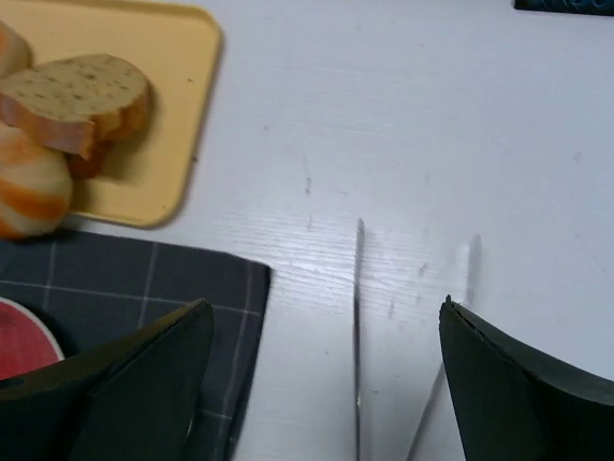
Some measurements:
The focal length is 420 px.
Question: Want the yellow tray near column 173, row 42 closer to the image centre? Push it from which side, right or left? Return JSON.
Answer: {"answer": "left"}

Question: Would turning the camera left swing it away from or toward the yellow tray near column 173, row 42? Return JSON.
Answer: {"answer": "toward"}

